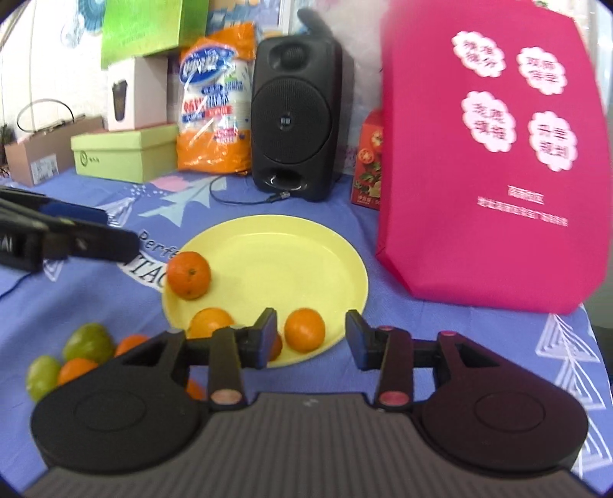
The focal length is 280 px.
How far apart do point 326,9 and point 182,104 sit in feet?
0.972

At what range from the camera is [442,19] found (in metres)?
0.239

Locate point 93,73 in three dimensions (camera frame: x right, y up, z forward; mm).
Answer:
(-620, 495, 526)

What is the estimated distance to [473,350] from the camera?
0.074 meters

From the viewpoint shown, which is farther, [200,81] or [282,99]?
[200,81]

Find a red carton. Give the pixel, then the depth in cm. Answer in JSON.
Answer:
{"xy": [368, 161], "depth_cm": 35.4}

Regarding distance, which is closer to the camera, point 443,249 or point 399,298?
point 443,249

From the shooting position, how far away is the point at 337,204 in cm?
38.6

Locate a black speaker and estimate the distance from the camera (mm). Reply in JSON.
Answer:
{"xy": [295, 104], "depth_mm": 335}

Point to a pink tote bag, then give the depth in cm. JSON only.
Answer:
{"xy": [494, 153], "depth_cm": 23.4}

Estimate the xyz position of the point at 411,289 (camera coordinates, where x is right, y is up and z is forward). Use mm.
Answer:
(91, -39, 240)

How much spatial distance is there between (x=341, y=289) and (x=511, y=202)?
0.195 metres

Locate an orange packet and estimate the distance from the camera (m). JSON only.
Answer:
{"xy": [217, 104], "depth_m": 0.415}

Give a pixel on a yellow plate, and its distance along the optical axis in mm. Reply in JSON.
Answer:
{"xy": [276, 245], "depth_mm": 308}

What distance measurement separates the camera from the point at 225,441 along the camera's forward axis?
4.2 centimetres

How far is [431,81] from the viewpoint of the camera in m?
0.239

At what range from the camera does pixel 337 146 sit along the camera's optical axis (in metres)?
0.369

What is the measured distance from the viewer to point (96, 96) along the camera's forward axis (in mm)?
565

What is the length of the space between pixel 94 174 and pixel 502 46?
29.21 inches

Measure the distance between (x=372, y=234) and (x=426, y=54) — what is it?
0.732 ft

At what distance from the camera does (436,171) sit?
0.771 feet

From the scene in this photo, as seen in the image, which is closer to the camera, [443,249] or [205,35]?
[443,249]
